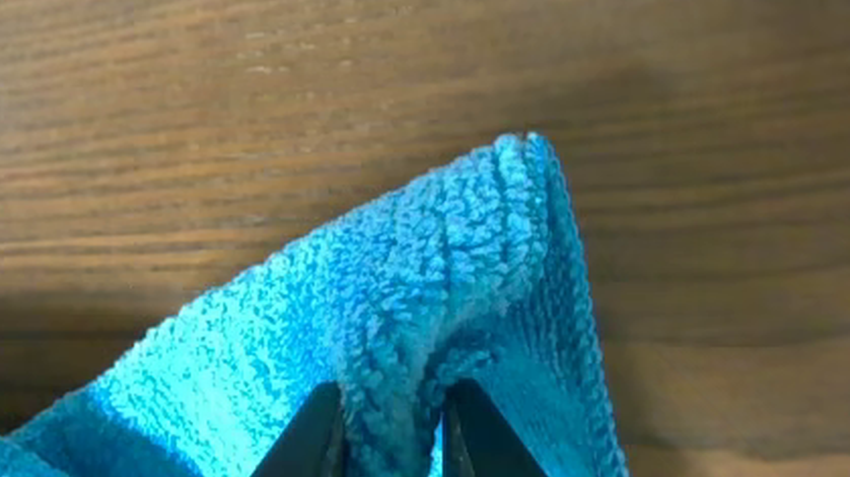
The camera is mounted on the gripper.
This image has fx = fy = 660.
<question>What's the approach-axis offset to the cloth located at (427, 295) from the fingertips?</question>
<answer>0.7cm</answer>
